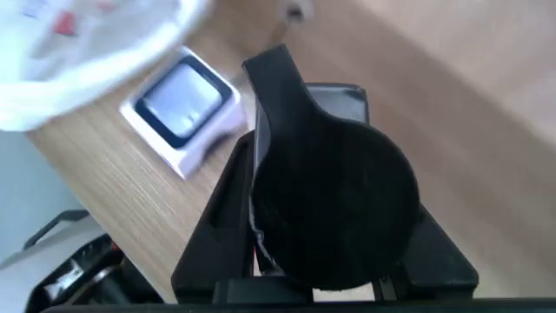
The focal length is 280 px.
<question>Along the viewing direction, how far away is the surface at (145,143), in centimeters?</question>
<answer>34.7</answer>
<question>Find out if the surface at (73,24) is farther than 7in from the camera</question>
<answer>yes</answer>
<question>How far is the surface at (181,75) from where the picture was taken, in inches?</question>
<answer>12.2</answer>
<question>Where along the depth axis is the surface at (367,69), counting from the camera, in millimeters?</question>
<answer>406</answer>
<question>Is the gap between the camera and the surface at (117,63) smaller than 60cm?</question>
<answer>yes</answer>
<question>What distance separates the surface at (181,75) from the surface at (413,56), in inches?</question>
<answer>13.0</answer>
